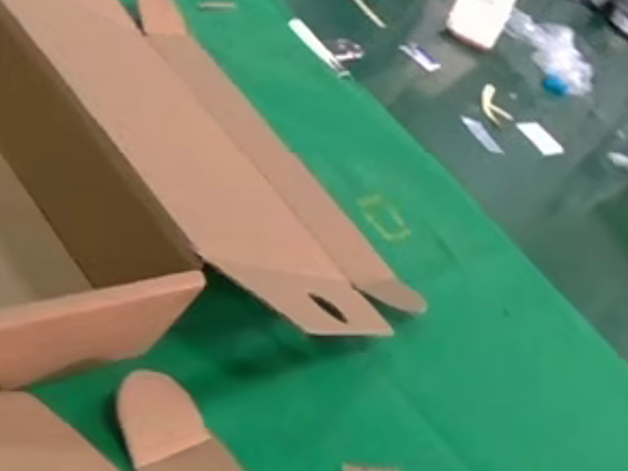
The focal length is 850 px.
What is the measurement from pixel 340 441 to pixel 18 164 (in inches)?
7.99

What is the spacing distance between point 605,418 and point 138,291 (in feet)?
1.275

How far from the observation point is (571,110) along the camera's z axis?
4527 millimetres

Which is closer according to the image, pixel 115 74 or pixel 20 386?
pixel 20 386

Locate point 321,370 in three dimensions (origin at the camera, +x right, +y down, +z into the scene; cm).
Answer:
(0.4, 7.0, 43.7)

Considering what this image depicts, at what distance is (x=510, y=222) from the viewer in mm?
2919

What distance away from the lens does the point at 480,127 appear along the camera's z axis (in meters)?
3.463

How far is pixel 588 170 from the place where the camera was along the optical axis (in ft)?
12.942

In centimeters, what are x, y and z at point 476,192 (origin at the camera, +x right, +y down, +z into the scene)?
(56.7, -14.8, 292.8)

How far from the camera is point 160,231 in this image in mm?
361

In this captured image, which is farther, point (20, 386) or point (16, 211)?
point (16, 211)

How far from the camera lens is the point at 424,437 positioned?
0.445 m

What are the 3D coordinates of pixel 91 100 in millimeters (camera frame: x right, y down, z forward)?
(-103, -63, 396)

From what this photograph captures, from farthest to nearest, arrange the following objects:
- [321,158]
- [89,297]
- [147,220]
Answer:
[321,158]
[147,220]
[89,297]

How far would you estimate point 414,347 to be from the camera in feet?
1.651

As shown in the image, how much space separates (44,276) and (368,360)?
18.4cm

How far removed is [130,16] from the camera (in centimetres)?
60.2

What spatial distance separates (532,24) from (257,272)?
5423 millimetres

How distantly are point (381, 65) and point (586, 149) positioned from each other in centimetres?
140.5

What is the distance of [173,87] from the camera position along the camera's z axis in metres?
0.534

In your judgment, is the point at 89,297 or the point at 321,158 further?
the point at 321,158

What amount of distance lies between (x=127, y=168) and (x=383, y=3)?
3.734 metres

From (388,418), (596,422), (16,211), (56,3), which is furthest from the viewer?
(596,422)
